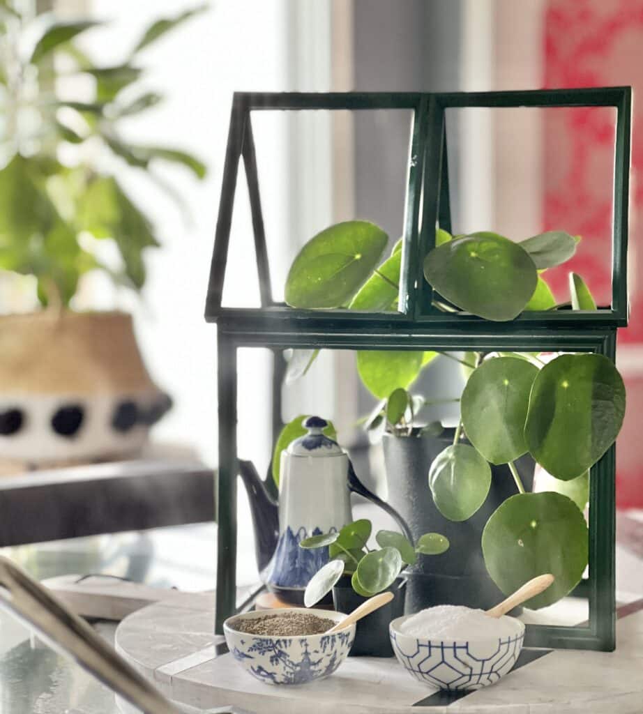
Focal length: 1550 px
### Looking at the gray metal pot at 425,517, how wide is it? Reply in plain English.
The breadth of the gray metal pot at 425,517 is about 0.6 ft.

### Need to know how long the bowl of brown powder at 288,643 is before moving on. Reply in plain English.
A ruler laid along the bowl of brown powder at 288,643 would read about 0.4 ft.

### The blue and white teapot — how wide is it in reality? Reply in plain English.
The physical width of the blue and white teapot comes out to 0.6 ft.

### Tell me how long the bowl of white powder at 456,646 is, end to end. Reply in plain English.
The longest side of the bowl of white powder at 456,646 is approximately 0.4 ft.

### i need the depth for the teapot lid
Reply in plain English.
From where the picture was taken, the teapot lid is about 5.0 ft away.

